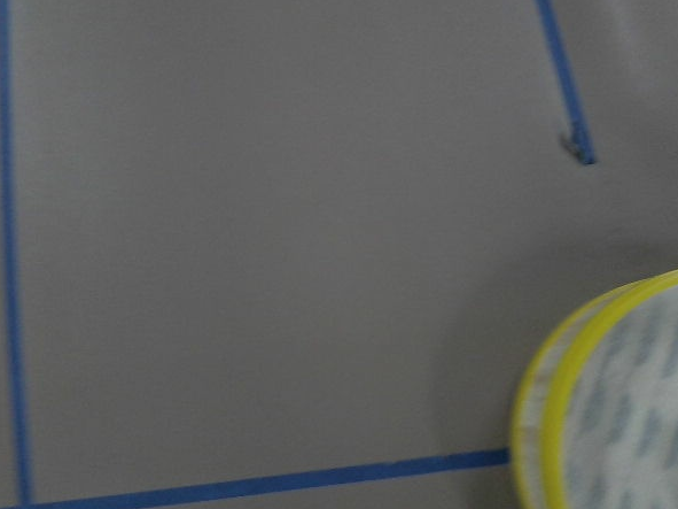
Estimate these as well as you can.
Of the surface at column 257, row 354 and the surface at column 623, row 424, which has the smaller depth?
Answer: the surface at column 623, row 424
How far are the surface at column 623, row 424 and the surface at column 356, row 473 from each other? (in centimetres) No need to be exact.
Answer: 15 cm
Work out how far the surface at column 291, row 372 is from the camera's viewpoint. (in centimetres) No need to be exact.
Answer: 34 cm
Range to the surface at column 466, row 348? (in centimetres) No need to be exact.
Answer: 33 cm
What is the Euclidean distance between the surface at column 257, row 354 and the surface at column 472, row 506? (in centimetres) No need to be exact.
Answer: 16 cm
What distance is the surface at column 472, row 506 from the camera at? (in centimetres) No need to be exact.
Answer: 31 cm
